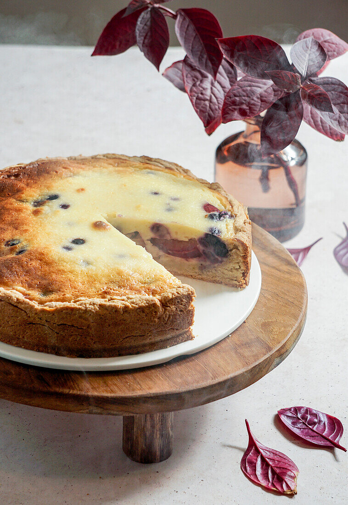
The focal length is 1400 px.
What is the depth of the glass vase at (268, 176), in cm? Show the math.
Endpoints: (223, 141), (302, 227)
True span: about 12.3 cm
Span in the image = sqrt((302 - 223)^2 + (227 - 141)^2) = 117 px
Depth = focal length * true span / span in the image = 1400 * 12.3 / 117 = 147.2 cm
